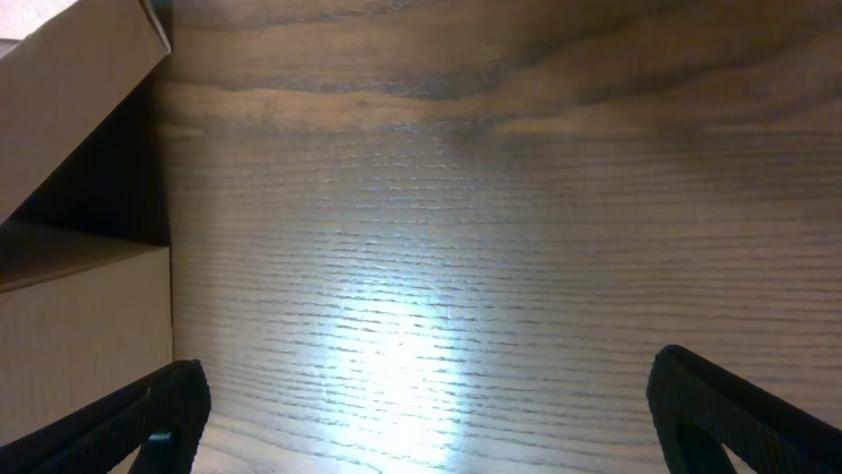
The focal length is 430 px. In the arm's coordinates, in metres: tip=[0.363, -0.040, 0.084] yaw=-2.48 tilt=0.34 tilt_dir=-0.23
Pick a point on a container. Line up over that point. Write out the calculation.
Container: pixel (79, 316)
Spot straight below the gripper: (465, 279)
Error right in the image: about -0.156 m
Error up in the image: about -0.014 m
Image right, in the arm's axes = (cos(yaw), sin(yaw)) = (cos(-2.48), sin(-2.48)) = (-0.789, -0.614)
Image up, in the arm's axes = (-sin(yaw), cos(yaw)) = (0.614, -0.789)
Move = error right * image right + error up * image up = -0.156 * (-0.789, -0.614) + (-0.014) * (0.614, -0.789) = (0.114, 0.107) m
New position = tip + move = (0.363, -0.040) + (0.114, 0.107) = (0.477, 0.067) m
Distance to move = sqrt(0.114^2 + 0.107^2) = 0.156 m
Lined up already (within 0.02 m)? 0.156 >= 0.02, so no
